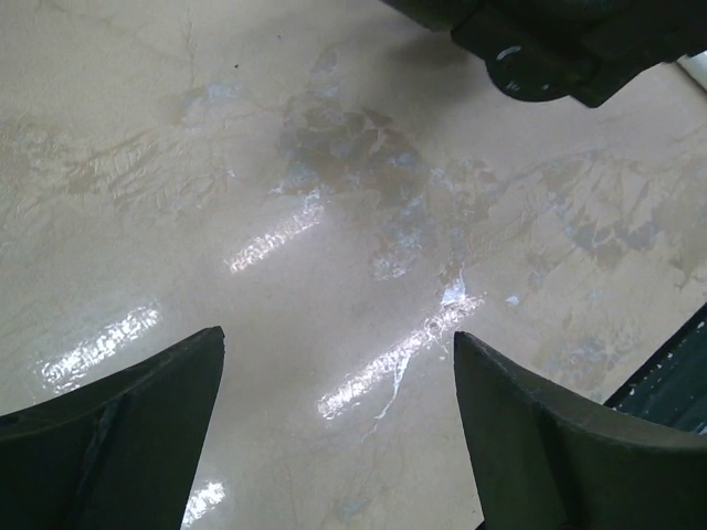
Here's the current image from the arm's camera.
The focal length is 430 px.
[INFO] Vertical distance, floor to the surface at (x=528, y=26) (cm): 15.2
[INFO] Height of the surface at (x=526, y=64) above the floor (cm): 13.9
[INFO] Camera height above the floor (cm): 28.6
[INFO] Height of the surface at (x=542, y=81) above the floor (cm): 13.5
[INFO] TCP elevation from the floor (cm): 13.8
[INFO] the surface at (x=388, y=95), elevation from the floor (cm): 0.0
